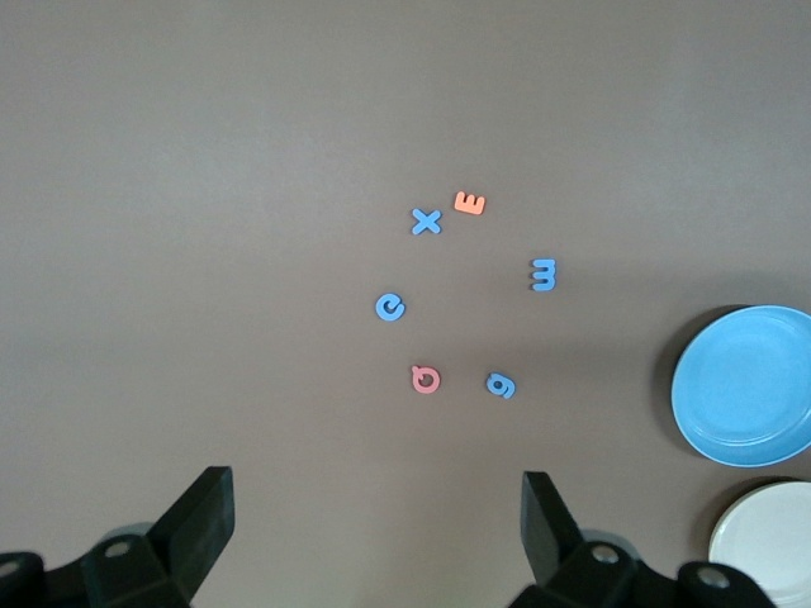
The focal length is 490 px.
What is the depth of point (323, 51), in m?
0.540
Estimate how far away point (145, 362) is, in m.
0.608
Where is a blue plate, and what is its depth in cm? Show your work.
Location: (741, 380)
Endpoints: (741, 309), (741, 465)
Apparent span = 465 − 309 = 156 px
Real span ≈ 19.1 cm
Distance = focal length × real span ÷ apparent span = 490 × 19.1 ÷ 156 = 60.0 cm
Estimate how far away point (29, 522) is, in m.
0.650
